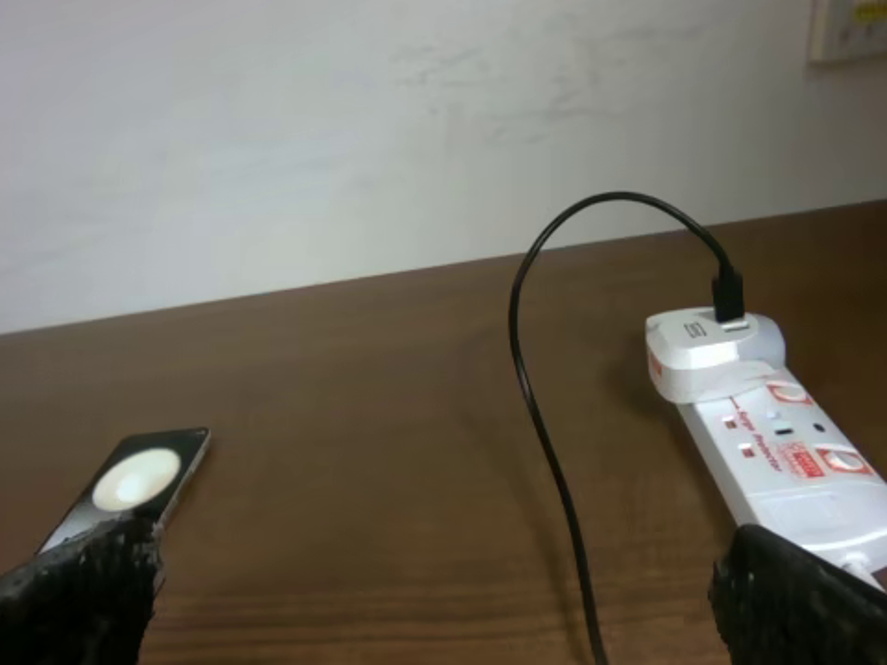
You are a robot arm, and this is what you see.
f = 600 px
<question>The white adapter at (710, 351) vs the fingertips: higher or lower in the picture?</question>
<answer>higher</answer>
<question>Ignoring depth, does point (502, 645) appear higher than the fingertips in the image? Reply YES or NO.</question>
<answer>NO</answer>
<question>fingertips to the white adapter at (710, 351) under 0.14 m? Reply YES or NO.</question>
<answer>NO</answer>
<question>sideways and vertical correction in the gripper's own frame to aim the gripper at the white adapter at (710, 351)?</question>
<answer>0.144 m to the right and 0.074 m down</answer>
